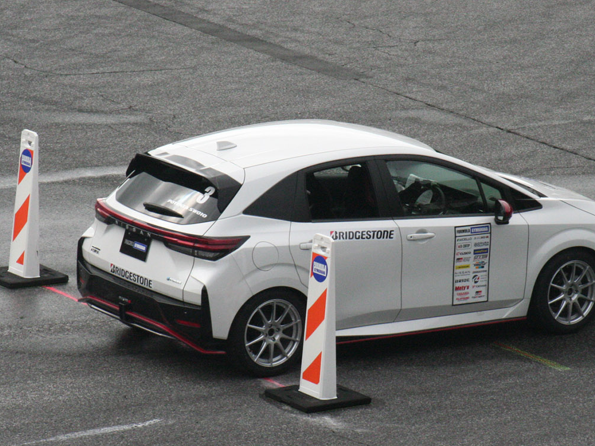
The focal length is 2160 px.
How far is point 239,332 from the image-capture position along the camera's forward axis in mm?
14982

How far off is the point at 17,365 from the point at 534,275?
14.5ft

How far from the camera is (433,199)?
16.6 meters

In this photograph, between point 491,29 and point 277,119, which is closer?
point 277,119

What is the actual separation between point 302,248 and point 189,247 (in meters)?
0.91

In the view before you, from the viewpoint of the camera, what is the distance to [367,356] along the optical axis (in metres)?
16.7

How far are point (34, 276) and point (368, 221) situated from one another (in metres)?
4.18

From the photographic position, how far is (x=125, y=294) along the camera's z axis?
15.6 meters

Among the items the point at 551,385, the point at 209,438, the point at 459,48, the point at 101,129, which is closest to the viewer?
the point at 209,438

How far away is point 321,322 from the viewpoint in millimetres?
14612

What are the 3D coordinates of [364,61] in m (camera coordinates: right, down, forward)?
(1.14, -2.74, 36.57)

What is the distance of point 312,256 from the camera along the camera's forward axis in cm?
1458

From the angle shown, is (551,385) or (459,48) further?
(459,48)

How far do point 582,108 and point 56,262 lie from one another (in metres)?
15.2

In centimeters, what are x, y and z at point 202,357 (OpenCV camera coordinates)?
(-71, 101, 1616)

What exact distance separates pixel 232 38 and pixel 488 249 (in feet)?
70.0

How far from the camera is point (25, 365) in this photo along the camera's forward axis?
50.5 feet

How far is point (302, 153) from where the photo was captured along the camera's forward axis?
1593 centimetres

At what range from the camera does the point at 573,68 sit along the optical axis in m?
37.3

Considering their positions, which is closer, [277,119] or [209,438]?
[209,438]

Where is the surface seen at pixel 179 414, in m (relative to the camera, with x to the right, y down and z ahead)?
(-0.76, 1.24, 13.96)

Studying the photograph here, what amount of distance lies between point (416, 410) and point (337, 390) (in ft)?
2.27

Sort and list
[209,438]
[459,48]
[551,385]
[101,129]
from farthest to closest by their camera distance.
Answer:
[459,48]
[101,129]
[551,385]
[209,438]
